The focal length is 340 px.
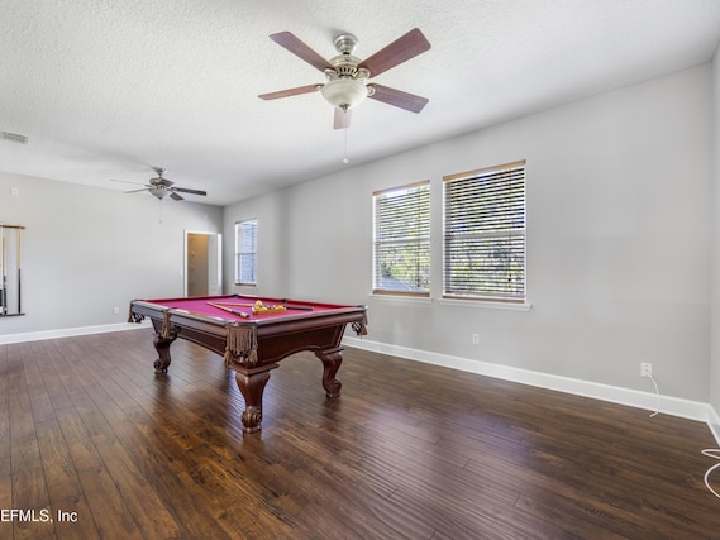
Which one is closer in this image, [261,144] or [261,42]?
[261,42]

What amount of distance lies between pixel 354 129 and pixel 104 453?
3.58 m

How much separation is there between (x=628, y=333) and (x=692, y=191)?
47.6 inches

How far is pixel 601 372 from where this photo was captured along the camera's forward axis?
3.11 meters

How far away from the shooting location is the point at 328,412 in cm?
274

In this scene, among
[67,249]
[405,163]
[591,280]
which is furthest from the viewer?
[67,249]

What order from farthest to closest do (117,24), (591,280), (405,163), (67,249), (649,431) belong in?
(67,249) > (405,163) > (591,280) > (649,431) > (117,24)

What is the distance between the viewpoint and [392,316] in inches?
183

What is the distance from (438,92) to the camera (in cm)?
301

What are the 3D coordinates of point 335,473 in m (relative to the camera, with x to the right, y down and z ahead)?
(-0.14, 1.15, 1.92)

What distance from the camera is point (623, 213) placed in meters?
3.01

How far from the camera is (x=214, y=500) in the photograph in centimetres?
166

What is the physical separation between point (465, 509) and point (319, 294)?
4232 mm

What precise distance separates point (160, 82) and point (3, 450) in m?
2.86

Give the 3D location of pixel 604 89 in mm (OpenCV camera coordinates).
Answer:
(2098, -1562, 3031)

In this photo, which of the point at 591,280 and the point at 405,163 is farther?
the point at 405,163

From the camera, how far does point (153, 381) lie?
11.3 ft

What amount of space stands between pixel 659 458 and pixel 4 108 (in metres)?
5.95

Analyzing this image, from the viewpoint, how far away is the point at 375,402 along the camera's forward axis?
2.96m

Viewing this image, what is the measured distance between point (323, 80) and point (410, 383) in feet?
9.65

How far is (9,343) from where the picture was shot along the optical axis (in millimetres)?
5104

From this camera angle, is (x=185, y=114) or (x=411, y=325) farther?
(x=411, y=325)

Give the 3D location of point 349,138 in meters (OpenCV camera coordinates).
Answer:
(-0.13, -1.57, 4.03)
